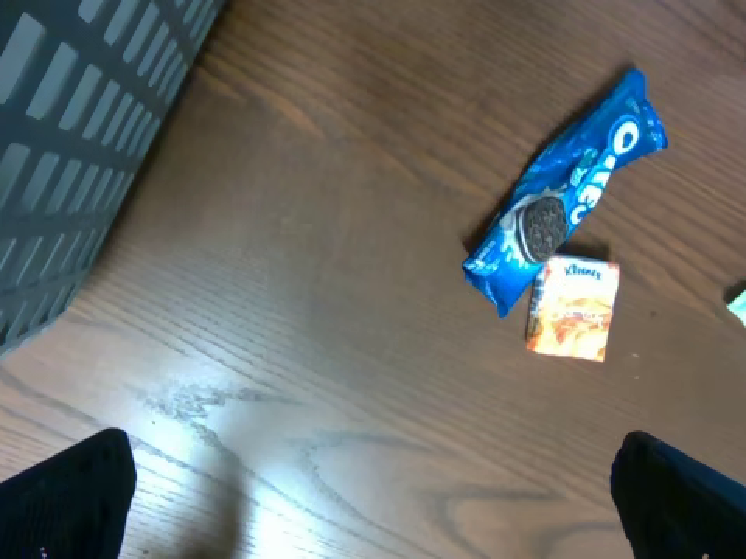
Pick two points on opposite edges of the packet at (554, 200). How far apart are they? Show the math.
Actual size ~ 17.5 cm
Endpoints: (474, 285), (647, 104)
Apparent size = sqrt((647 - 474)**2 + (285 - 104)**2) = 250 px
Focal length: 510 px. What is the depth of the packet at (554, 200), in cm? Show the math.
Depth = focal length * actual size / apparent size = 510 * 17.5 / 250 = 35.7 cm
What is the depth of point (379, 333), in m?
0.375
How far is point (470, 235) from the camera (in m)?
0.376
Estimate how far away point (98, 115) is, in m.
0.228
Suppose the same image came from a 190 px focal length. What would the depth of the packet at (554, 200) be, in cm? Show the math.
Depth = focal length * actual size / apparent size = 190 * 17.5 / 250 = 13.3 cm
